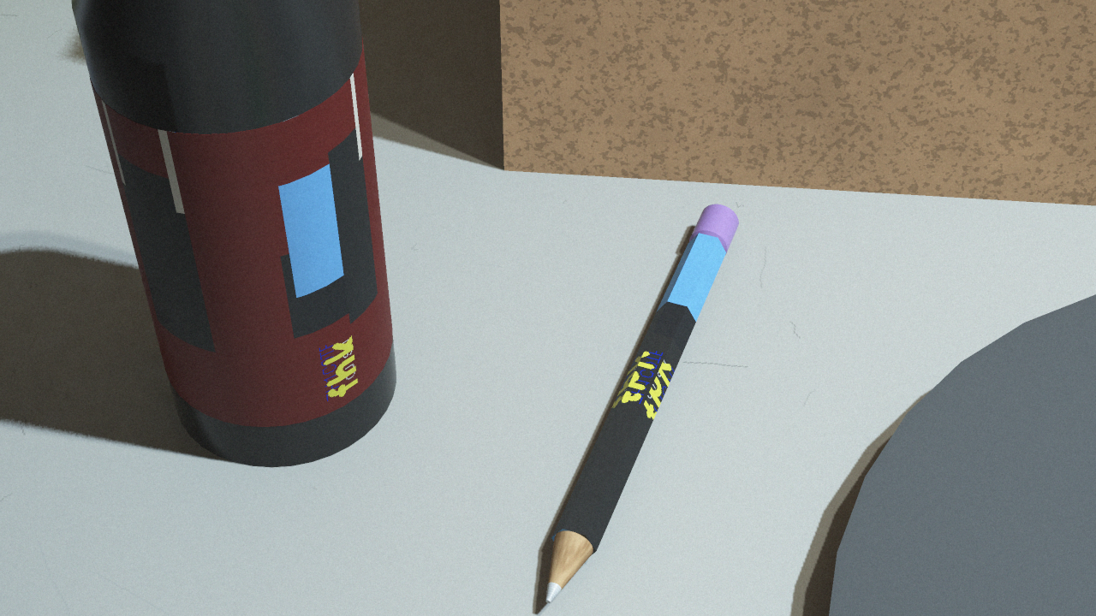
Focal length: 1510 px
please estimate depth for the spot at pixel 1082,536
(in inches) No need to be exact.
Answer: 14
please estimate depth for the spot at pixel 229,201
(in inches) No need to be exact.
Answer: 12
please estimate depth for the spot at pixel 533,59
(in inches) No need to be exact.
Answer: 17
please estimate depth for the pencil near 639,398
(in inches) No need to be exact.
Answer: 15
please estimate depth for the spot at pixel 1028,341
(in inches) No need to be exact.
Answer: 15
